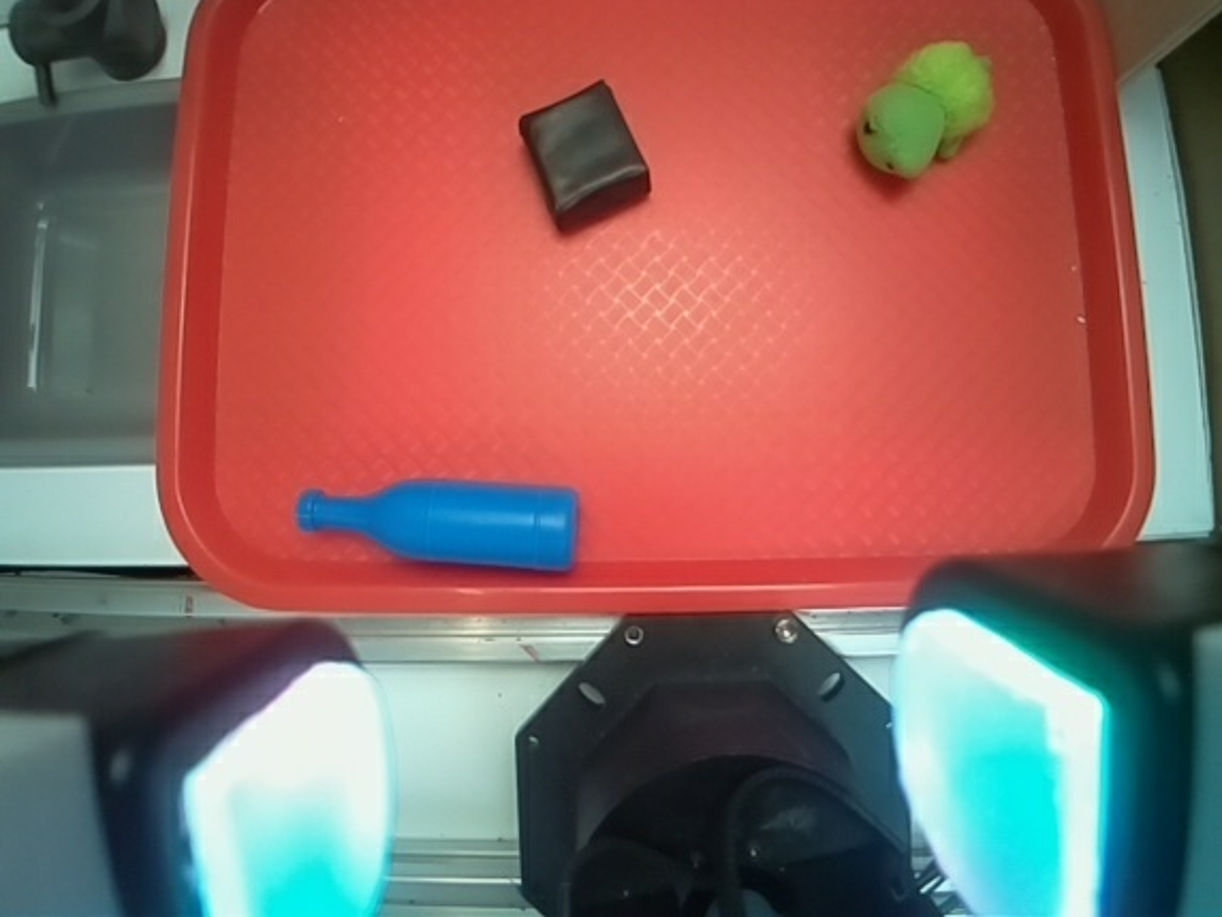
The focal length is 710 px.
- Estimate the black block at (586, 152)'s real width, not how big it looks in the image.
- I'd put it at 41 millimetres.
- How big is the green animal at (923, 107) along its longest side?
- It comes to about 65 millimetres.
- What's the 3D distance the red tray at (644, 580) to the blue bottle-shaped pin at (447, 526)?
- Straight line: 80 millimetres.
